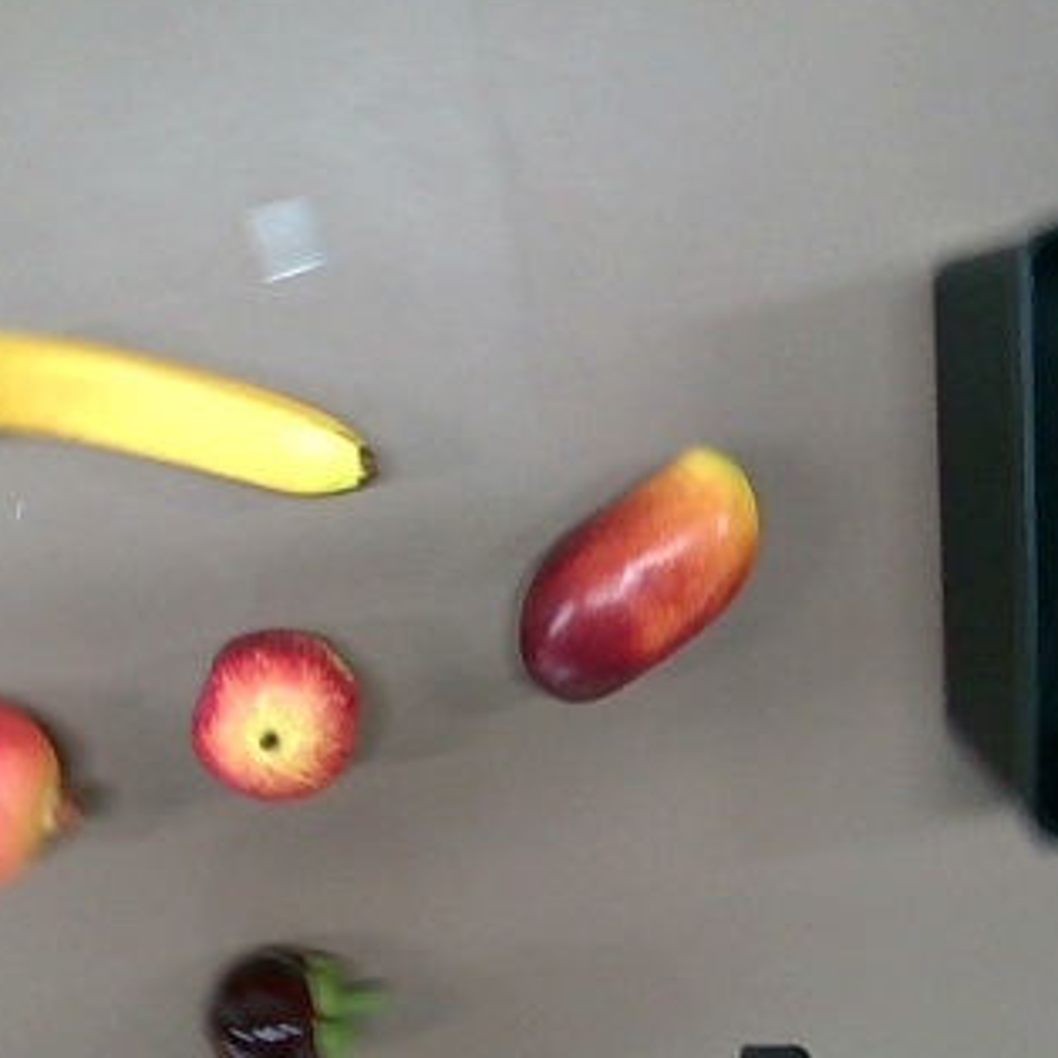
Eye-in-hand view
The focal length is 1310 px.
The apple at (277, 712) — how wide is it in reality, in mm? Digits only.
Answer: 65
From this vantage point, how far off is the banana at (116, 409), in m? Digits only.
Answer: 0.512
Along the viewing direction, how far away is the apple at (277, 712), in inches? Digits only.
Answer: 20.4
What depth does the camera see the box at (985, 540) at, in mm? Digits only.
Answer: 523
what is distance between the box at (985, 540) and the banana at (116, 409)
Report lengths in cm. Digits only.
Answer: 35.0
